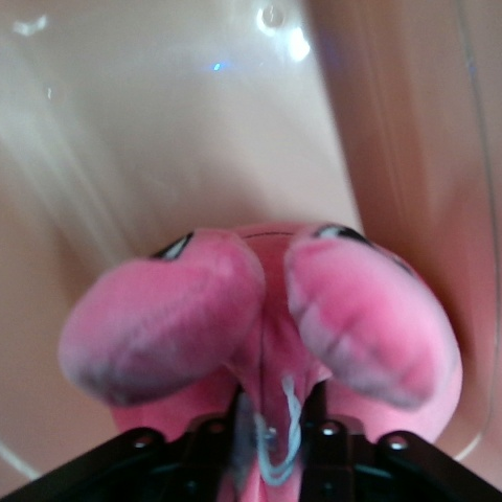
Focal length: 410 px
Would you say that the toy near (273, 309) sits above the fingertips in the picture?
Yes
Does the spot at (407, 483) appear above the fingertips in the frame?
No
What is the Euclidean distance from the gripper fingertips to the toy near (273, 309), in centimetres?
Approx. 4.3cm
